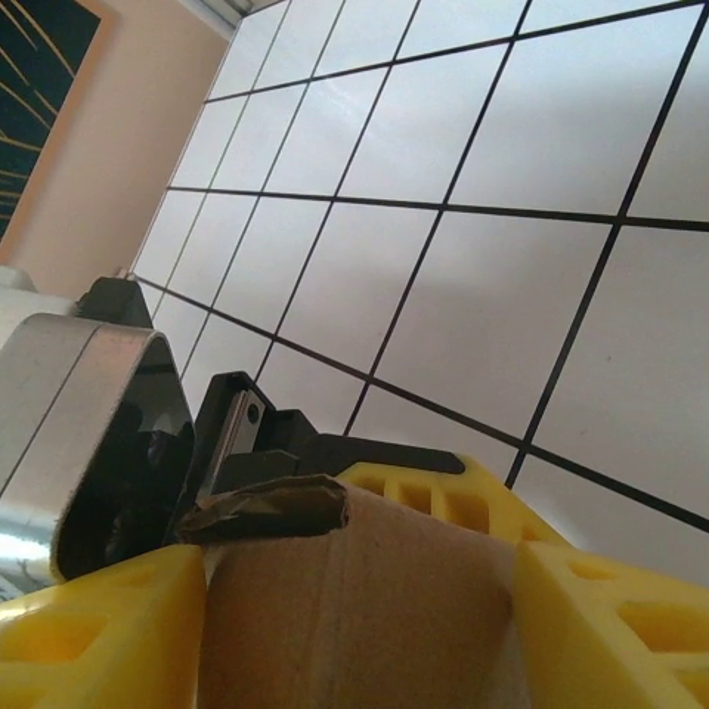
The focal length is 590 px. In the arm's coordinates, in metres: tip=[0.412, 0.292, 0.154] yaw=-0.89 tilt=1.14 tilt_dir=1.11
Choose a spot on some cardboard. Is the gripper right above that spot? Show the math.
Cardboard: at (383, 609)
Where the gripper would land: (361, 576)
Offset right in the picture ≈ 0.005 m
Offset up in the picture ≈ -0.005 m
Picture right, in the arm's axes = (cos(yaw), sin(yaw)) = (cos(-0.89), sin(-0.89)) = (0.629, -0.777)
Picture up, in the arm's axes = (-sin(yaw), cos(yaw)) = (0.777, 0.629)
Move = offset right · picture right + offset up · picture up = 0.005 · (0.629, -0.777) + (-0.005) · (0.777, 0.629) = (-0.001, -0.007) m
Goal = tip + move = (0.412, 0.292) + (-0.001, -0.007) = (0.411, 0.285) m
Length of the move = √((-0.001)² + (-0.007)²) = 0.007 m
Lined up (within 0.02 m)? 0.007 < 0.02, so yes
